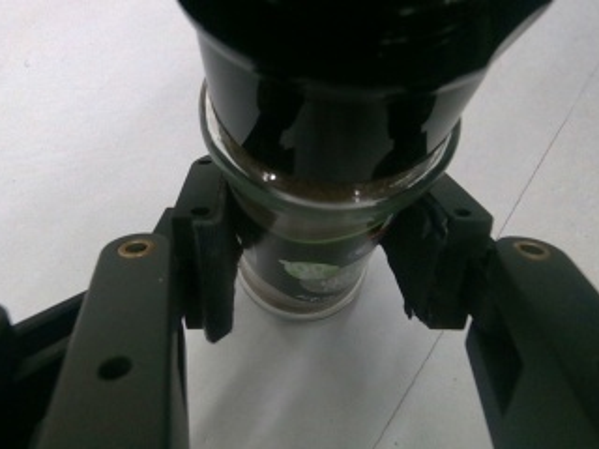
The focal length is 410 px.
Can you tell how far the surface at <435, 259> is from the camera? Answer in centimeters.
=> Roughly 6.4cm.
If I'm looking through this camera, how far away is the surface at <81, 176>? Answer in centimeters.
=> I'd estimate 14.3cm.
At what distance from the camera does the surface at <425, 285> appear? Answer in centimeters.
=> 6.7cm from the camera.
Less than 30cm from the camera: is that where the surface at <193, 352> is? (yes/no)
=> yes
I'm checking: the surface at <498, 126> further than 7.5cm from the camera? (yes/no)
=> yes
